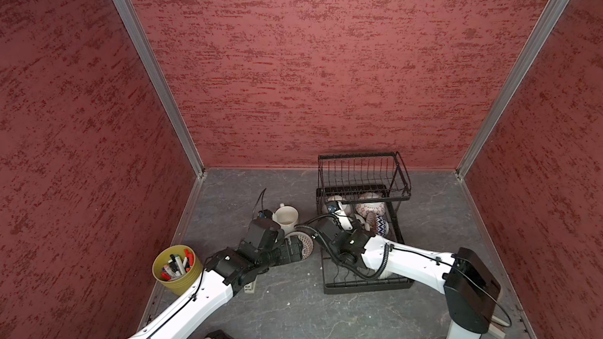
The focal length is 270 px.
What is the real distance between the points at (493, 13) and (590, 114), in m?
0.385
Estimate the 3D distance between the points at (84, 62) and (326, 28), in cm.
62.9
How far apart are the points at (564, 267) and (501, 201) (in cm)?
31.4
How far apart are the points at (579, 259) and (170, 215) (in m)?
1.288
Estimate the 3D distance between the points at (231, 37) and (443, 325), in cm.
108.4
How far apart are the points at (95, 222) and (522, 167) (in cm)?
126.8
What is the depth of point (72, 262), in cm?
62.6
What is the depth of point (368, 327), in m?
0.821
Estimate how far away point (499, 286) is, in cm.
50.2
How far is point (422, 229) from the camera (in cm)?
104.9
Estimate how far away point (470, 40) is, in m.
0.849
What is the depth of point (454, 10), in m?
0.787
